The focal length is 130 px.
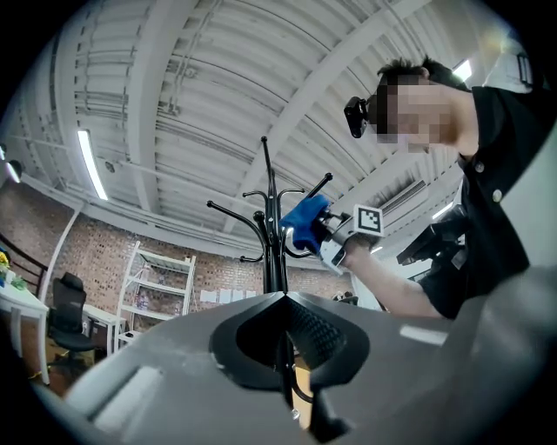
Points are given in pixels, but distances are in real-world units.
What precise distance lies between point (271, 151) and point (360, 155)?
1373 mm

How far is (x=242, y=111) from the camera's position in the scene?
118.3 centimetres

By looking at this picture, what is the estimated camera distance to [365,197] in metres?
2.053

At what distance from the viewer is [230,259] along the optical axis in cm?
281.3

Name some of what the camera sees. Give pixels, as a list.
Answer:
- pole [271,235]

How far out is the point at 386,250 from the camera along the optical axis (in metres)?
3.975

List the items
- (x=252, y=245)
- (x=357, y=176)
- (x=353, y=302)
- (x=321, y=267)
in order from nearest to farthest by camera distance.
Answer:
1. (x=353, y=302)
2. (x=357, y=176)
3. (x=252, y=245)
4. (x=321, y=267)

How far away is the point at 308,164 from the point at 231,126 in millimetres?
1178

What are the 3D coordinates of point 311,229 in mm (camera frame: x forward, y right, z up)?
(293, 60, -9)

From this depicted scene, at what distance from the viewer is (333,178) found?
207.5 cm

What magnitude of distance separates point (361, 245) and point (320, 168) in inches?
76.48

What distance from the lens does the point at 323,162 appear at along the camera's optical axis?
181.6cm

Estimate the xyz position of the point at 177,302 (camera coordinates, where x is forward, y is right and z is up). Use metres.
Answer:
(1.785, -1.941, -1.388)

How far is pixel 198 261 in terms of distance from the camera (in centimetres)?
238.9

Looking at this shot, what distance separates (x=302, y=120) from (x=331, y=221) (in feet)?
5.421

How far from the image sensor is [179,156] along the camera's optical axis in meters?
1.472

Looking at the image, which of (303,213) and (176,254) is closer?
(303,213)

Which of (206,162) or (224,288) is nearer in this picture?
(206,162)
